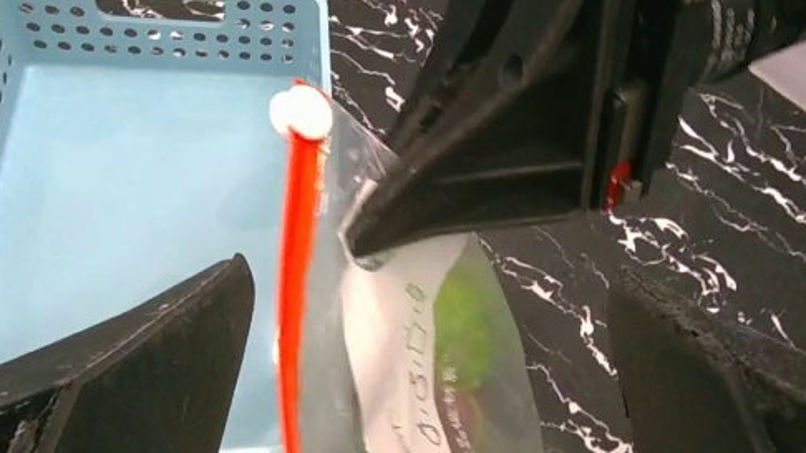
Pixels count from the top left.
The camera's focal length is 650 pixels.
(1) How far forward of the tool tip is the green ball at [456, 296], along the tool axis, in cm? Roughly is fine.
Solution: 4 centimeters.
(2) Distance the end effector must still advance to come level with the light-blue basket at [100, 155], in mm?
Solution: 210 millimeters.
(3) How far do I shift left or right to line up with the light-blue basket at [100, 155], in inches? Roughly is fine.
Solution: Left: 9 inches.
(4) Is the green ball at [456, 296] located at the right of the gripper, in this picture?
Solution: Yes.
